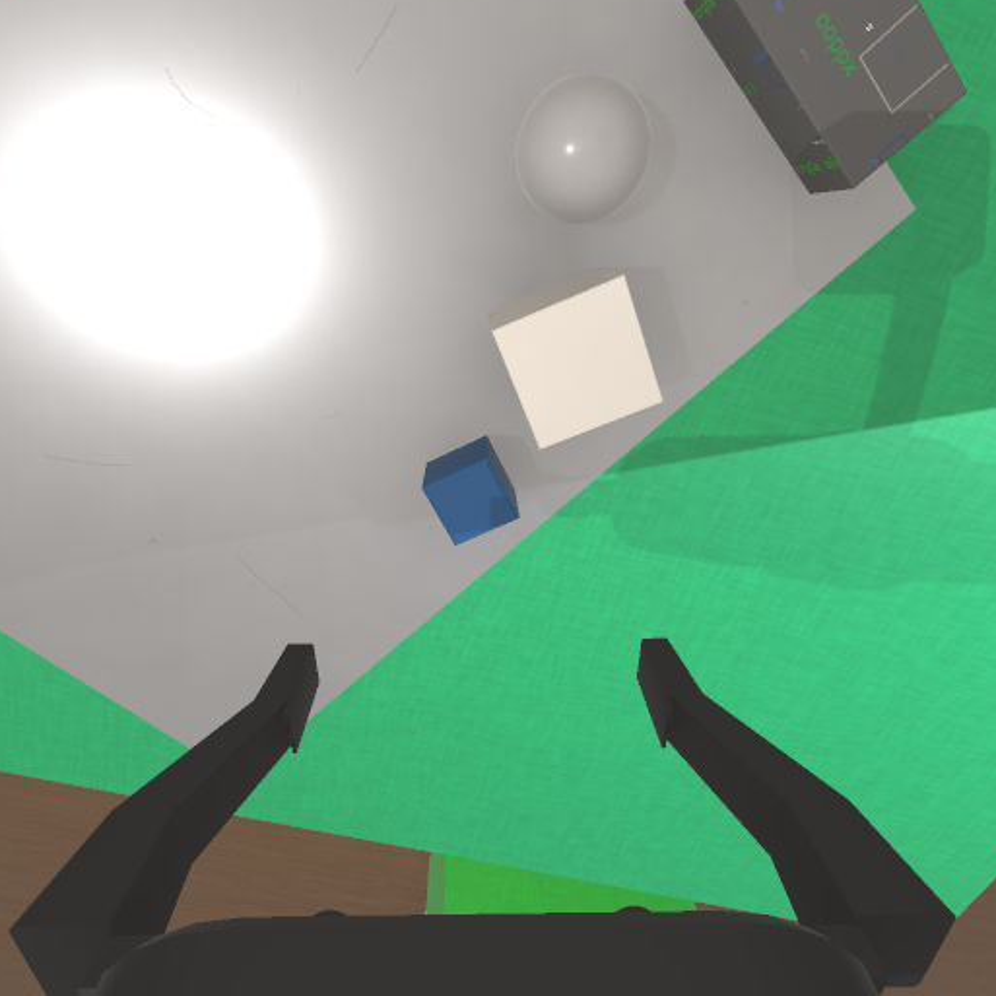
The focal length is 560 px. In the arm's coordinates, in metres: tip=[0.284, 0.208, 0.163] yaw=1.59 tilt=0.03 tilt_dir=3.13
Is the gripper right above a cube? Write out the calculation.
Cube: pixel (470, 490)
Spot straight below the gripper: (474, 496)
Error right in the image ≈ -0.001 m
Error up in the image ≈ 0.002 m
Image right, in the arm's axes = (cos(yaw), sin(yaw)) = (cos(1.59), sin(1.59)) = (-0.019, 1.000)
Image up, in the arm's axes = (-sin(yaw), cos(yaw)) = (-1.000, -0.019)
Move = error right · image right + error up · image up = -0.001 · (-0.019, 1.000) + 0.002 · (-1.000, -0.019) = (-0.002, -0.001) m
New position = tip + move = (0.284, 0.208) + (-0.002, -0.001) = (0.282, 0.207) m
Length of the move = √((-0.002)² + (-0.001)²) = 0.002 m
Lined up (within 0.02 m)? 0.002 < 0.02, so yes
